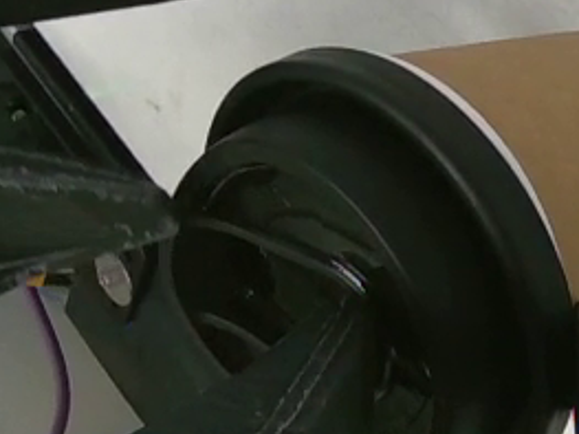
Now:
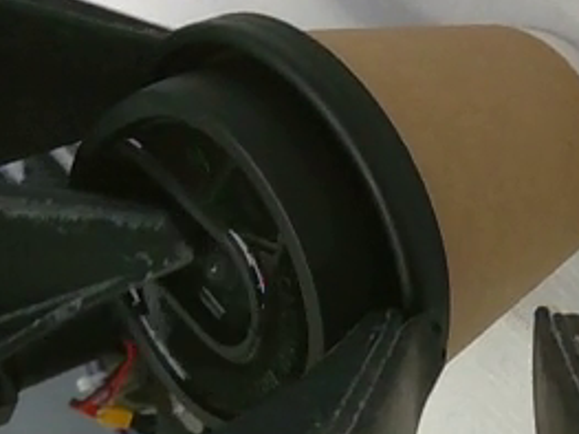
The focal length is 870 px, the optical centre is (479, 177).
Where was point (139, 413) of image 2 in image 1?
[55, 272]
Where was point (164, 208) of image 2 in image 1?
moved
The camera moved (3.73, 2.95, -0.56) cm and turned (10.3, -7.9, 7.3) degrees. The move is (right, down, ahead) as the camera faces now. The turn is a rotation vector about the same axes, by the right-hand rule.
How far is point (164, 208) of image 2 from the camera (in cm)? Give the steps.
Same point in image 1: it moved, so can't triangulate
Depth ≈ 15.9 cm
